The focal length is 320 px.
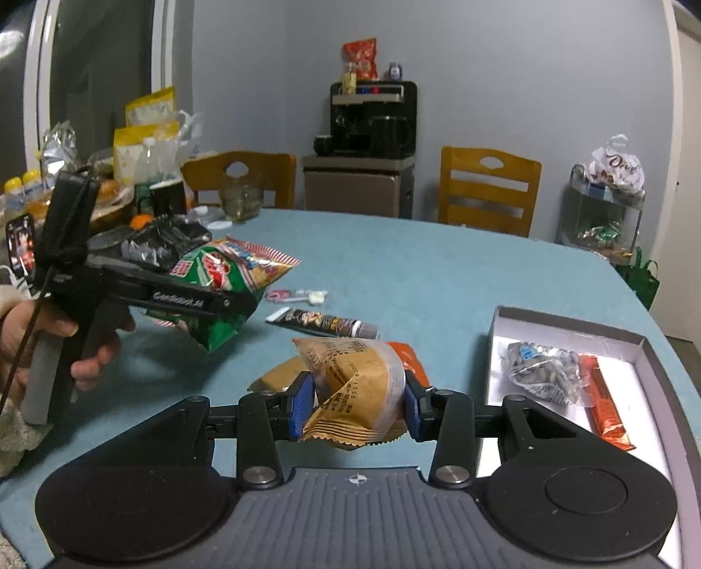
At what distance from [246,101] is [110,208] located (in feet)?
3.29

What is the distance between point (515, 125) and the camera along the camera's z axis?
1.20m

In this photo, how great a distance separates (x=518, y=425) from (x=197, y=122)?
3.266ft

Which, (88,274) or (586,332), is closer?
(88,274)

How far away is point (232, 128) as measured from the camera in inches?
49.64

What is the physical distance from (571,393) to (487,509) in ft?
0.79

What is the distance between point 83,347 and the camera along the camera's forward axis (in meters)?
0.17

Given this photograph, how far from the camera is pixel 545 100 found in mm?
1082

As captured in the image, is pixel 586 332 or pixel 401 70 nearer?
pixel 586 332

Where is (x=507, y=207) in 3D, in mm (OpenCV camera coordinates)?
(677, -417, 1339)

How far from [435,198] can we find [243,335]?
4.512 ft

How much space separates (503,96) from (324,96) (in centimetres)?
88.2

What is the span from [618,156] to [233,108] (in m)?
1.66

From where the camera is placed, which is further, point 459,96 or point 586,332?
point 459,96

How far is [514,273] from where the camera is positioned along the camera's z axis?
0.48 metres

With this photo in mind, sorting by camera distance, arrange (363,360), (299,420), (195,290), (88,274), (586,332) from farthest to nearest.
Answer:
(586,332)
(195,290)
(88,274)
(363,360)
(299,420)

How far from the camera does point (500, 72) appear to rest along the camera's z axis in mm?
1097

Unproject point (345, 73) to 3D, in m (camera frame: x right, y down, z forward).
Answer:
(-0.061, -1.078, 1.288)

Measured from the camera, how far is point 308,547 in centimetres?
3.8

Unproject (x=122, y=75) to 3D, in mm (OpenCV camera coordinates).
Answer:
(-975, -918, 826)

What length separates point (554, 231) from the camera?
4.440ft

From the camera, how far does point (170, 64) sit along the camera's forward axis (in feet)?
3.00

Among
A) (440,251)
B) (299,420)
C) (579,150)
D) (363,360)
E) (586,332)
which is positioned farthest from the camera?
(579,150)
